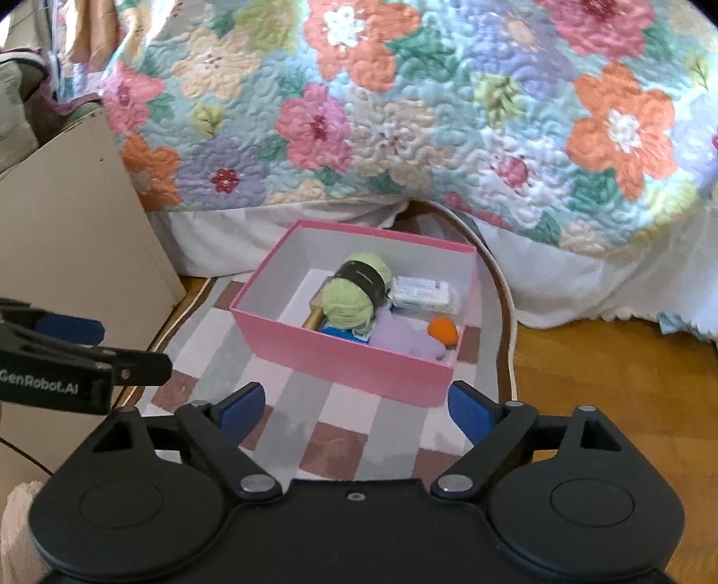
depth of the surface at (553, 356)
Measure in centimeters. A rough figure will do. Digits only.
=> 44
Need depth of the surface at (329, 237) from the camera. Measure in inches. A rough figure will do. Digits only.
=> 21
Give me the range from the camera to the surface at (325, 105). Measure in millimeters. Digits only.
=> 417
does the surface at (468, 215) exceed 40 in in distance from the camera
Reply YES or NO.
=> NO
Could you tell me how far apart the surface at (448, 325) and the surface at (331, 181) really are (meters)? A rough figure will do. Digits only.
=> 0.29
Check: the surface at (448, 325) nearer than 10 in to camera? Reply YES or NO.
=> NO
